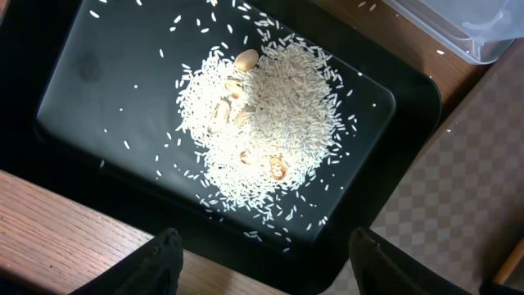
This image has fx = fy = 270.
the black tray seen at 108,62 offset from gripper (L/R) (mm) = 116 left
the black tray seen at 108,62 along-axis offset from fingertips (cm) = 13.3
